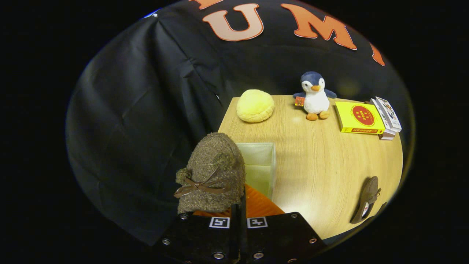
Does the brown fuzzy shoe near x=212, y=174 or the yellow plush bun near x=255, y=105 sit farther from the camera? The yellow plush bun is more distant.
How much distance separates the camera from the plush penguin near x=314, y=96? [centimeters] That's 38.2 centimeters.
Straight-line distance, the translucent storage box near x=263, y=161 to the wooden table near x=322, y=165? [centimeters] ~21.5 centimeters
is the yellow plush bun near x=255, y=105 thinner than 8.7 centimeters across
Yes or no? No
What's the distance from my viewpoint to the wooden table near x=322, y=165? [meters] Looks like 0.331 meters.
